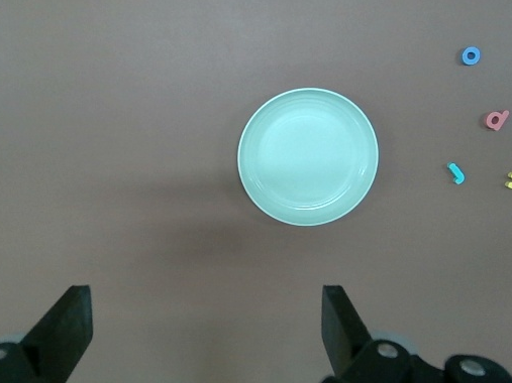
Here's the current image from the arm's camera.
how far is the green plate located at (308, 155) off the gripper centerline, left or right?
Right 12.0 cm.

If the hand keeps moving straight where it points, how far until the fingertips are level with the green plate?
Approximately 40.9 cm.

